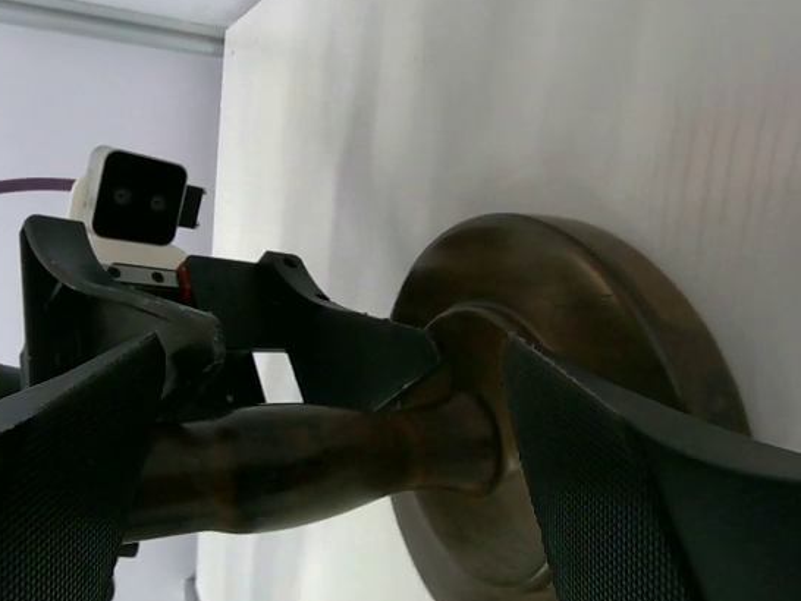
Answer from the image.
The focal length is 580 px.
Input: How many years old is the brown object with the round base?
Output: The photo can't show how old it is.
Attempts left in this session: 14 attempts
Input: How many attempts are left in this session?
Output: 14 attempts
Input: gap between jaw tips and the point near (302, 461)? Round it. Tell me briefly.
Output: About 4 centimeters.
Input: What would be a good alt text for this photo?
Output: Black gripper jaws around a shiny brown fixture with a round base on a pale surface.
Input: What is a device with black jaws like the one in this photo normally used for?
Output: Gripping and holding things
